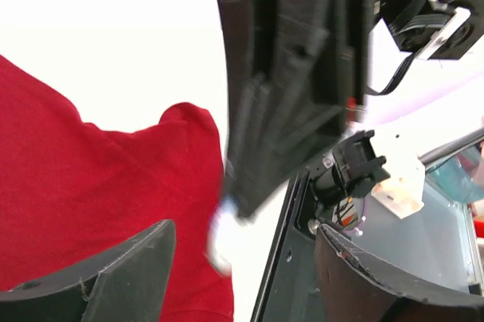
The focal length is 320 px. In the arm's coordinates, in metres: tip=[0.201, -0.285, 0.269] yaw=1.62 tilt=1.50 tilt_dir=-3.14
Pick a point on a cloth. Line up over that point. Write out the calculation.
Cloth: at (82, 186)
Where the gripper would land: (234, 237)
Error right in the picture ≈ -0.085 m
Error up in the picture ≈ 0.139 m
Picture right, in the arm's axes = (cos(yaw), sin(yaw)) = (cos(1.62), sin(1.62)) = (-0.049, 0.999)
Picture up, in the arm's axes = (-sin(yaw), cos(yaw)) = (-0.999, -0.049)
Move = error right · picture right + error up · picture up = -0.085 · (-0.049, 0.999) + 0.139 · (-0.999, -0.049) = (-0.135, -0.092) m
New position = tip + move = (0.201, -0.285) + (-0.135, -0.092) = (0.066, -0.377) m
Length of the move = √((-0.135)² + (-0.092)²) = 0.163 m
Lined up already (within 0.02 m)? 0.163 ≥ 0.02, so no
